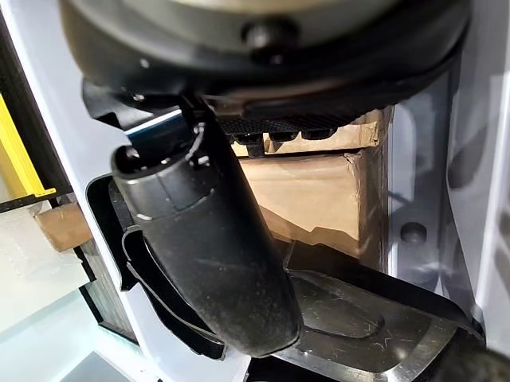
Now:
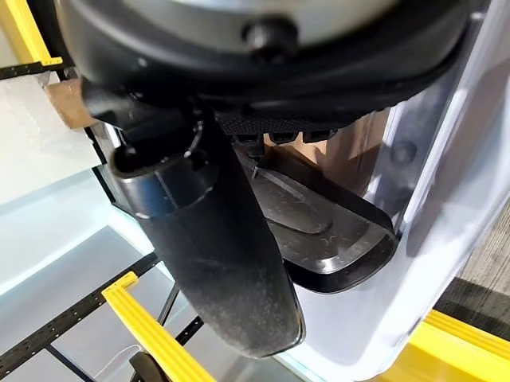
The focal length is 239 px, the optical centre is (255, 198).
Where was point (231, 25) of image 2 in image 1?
on the gripper
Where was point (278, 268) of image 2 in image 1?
on the gripper
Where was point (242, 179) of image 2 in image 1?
on the gripper
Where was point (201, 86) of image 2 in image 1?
on the gripper
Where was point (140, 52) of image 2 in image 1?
on the gripper
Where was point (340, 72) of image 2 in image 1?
on the gripper
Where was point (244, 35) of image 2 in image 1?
on the gripper
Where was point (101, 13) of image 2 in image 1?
on the gripper
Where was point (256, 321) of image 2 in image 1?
moved
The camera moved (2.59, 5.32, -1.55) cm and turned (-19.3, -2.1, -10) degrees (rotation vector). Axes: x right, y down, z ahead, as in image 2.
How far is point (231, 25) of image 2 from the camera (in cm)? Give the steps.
In image 1: it moves with the camera, so can't triangulate
Estimated depth ≈ 4.3 cm
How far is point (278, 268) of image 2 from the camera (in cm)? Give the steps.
In image 1: it moves with the camera, so can't triangulate
Estimated depth ≈ 8.0 cm
